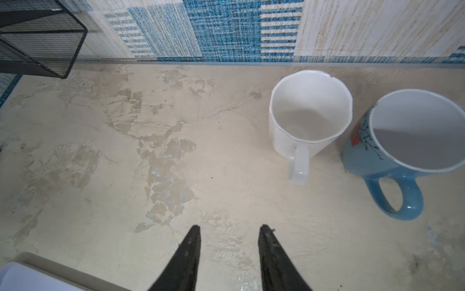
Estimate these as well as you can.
### If some code reports x(the handle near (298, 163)) < x(the mug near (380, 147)) for this photo, which way across the image, left or right, does its x-axis run?
Right.

### Which side edge of the image does the mug fail to be nearer to than the handle, left or right?
Left.

